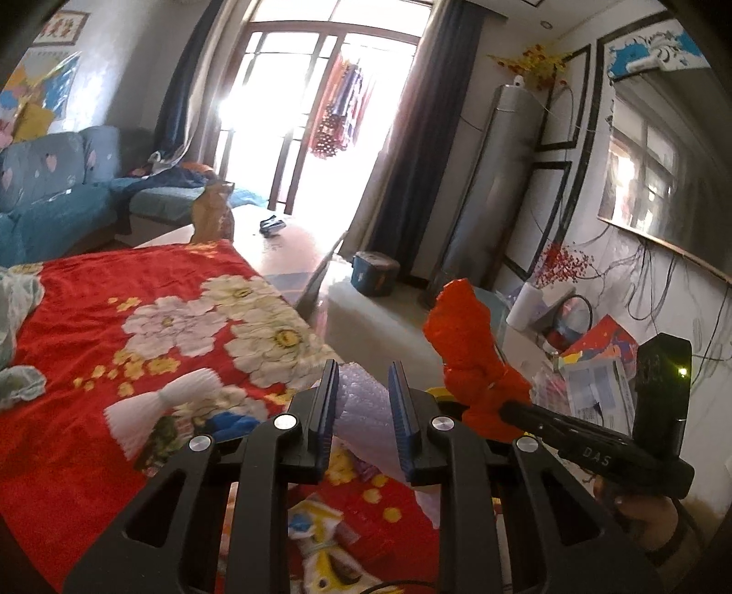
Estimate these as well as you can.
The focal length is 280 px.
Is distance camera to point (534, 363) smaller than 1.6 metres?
Yes.
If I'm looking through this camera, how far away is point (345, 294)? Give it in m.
1.90 metres.
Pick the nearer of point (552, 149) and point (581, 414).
Point (581, 414).
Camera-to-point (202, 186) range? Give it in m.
1.72 metres.
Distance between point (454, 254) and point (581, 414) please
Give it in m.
1.45 metres.
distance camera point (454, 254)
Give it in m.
1.86 metres.
